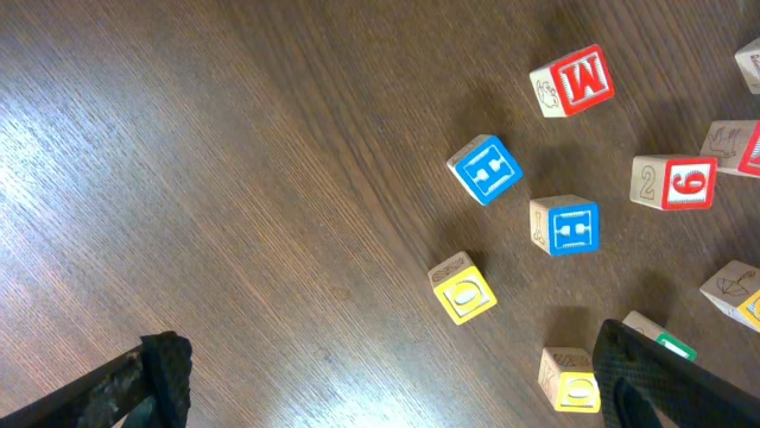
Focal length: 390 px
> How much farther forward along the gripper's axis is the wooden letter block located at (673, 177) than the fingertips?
14.0cm
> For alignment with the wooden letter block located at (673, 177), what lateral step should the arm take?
17.3cm to the right
